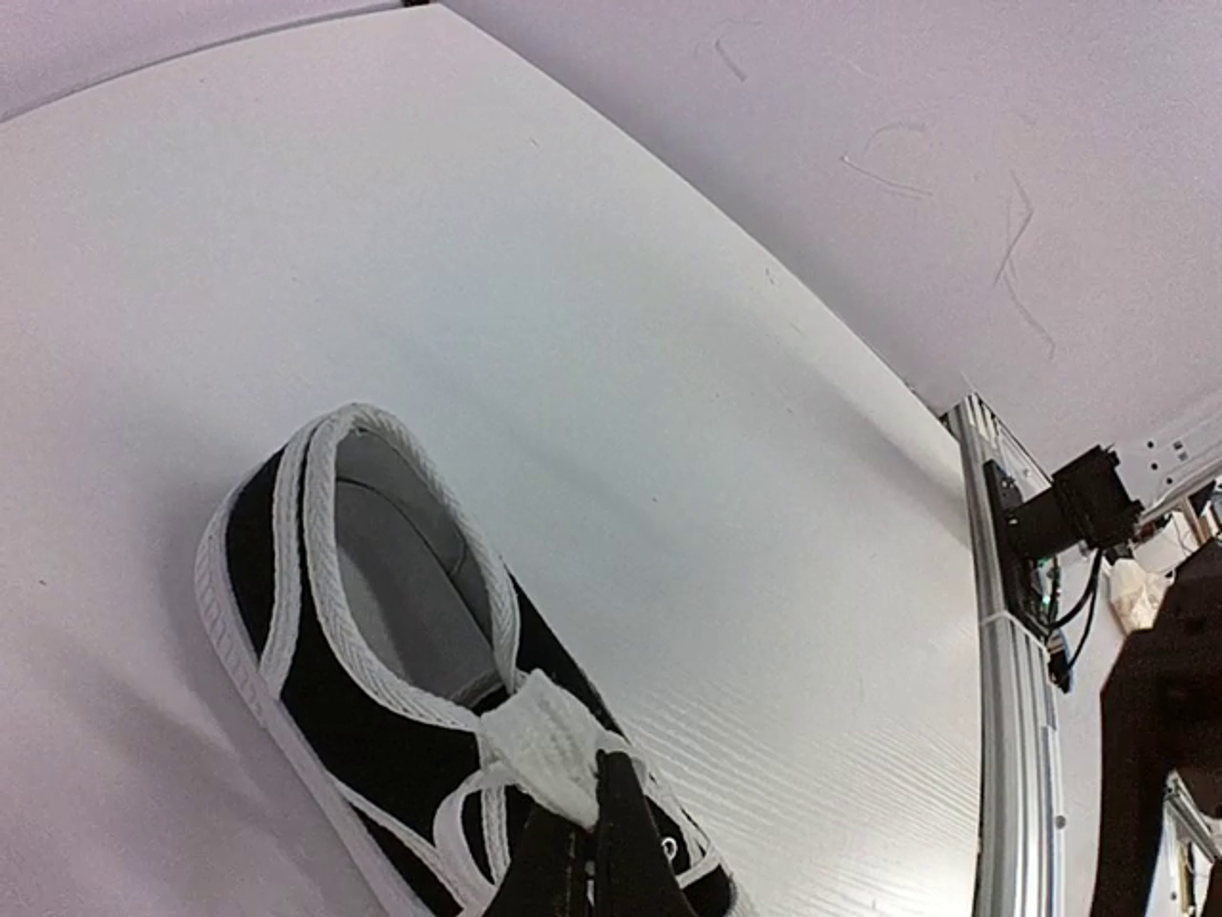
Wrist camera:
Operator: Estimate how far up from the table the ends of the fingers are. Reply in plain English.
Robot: The tips are 0.124 meters up.
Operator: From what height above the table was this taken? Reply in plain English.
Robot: The camera is at 0.214 meters.
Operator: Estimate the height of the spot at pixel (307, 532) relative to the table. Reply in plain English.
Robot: Its height is 0.078 meters.
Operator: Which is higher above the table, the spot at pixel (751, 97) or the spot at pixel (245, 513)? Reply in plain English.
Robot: The spot at pixel (751, 97) is higher.
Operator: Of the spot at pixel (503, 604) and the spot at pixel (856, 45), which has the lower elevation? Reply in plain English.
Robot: The spot at pixel (503, 604) is lower.
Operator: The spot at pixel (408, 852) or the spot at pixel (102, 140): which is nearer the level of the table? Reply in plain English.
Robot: It's the spot at pixel (102, 140).
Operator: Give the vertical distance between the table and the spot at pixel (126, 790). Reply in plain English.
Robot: It's 0.000 meters up.
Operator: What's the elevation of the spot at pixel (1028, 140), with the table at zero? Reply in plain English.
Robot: It's 0.259 meters up.
